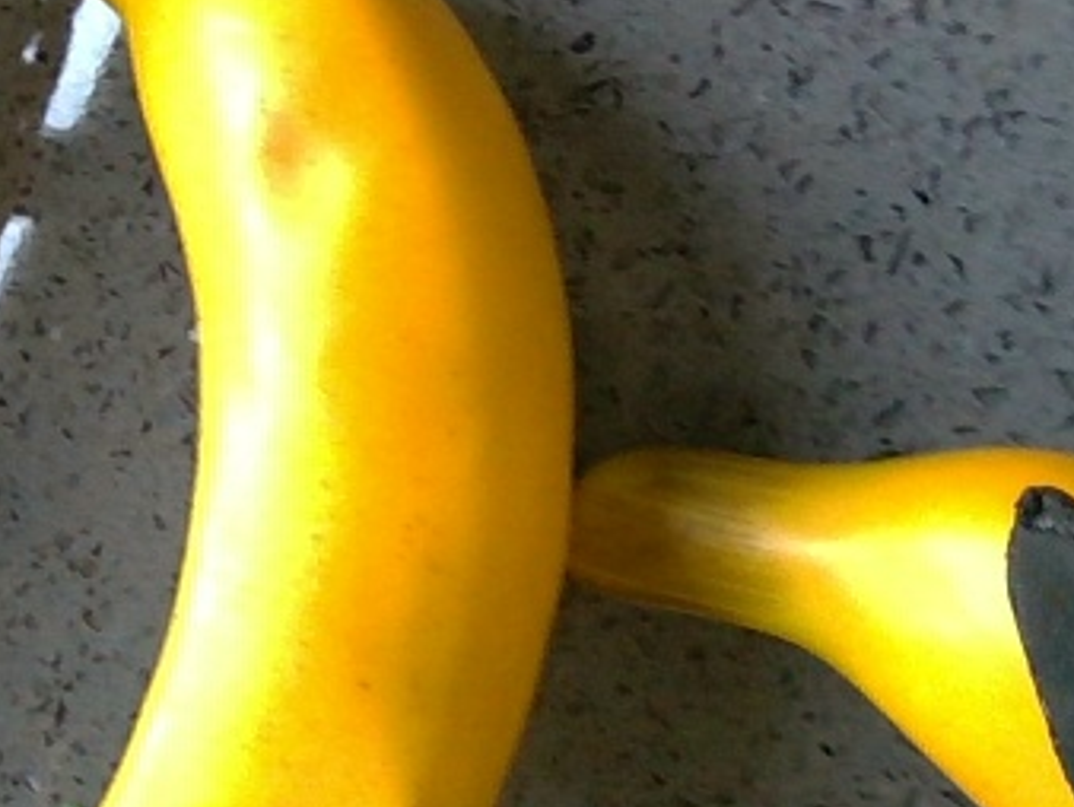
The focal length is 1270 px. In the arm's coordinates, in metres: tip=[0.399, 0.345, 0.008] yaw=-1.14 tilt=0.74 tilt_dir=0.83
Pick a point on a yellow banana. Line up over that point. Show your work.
Yellow banana: pixel (872, 563)
Spot straight below the gripper: (535, 507)
Gap right in the picture ~ 0.031 m
Gap up in the picture ~ -0.005 m
Picture right, in the arm's axes = (cos(yaw), sin(yaw)) = (cos(-1.14), sin(-1.14)) = (0.418, -0.909)
Picture up, in the arm's axes = (-sin(yaw), cos(yaw)) = (0.909, 0.418)
Move = gap right * picture right + gap up * picture up = 0.031 * (0.418, -0.909) + (-0.005) * (0.909, 0.418) = (0.008, -0.030) m
Target = tip + move = (0.399, 0.345) + (0.008, -0.030) = (0.407, 0.315) m
Distance to move = sqrt(0.008**2 + (-0.030)**2) = 0.031 m
Lined up before the move (within 0.02 m)? 0.031 >= 0.02, so no
